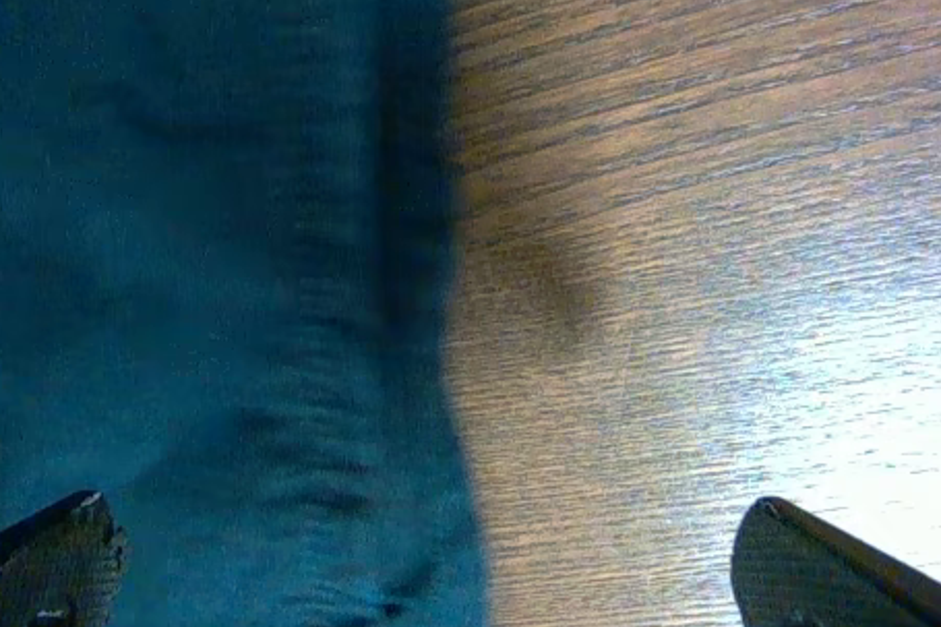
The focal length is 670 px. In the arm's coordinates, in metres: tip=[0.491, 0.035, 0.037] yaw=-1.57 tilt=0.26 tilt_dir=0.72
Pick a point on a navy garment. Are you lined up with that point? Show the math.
Navy garment: pixel (112, 174)
Spot straight below the gripper: (463, 406)
Gap right in the image ~ -0.073 m
Gap up in the image ~ 0.046 m
Image right, in the arm's axes = (cos(yaw), sin(yaw)) = (cos(-1.57), sin(-1.57)) = (0.001, -1.000)
Image up, in the arm's axes = (-sin(yaw), cos(yaw)) = (1.000, 0.001)
Move = gap right * image right + gap up * image up = -0.073 * (0.001, -1.000) + 0.046 * (1.000, 0.001) = (0.046, 0.073) m
Goal = tip + move = (0.491, 0.035) + (0.046, 0.073) = (0.537, 0.108) m
Distance to move = sqrt(0.046**2 + 0.073**2) = 0.086 m
Lined up (within 0.02 m)? 0.086 >= 0.02, so no
